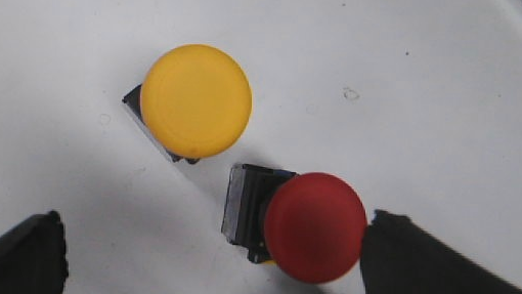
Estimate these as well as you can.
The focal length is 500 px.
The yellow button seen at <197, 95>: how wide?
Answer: approx. 3.8 centimetres
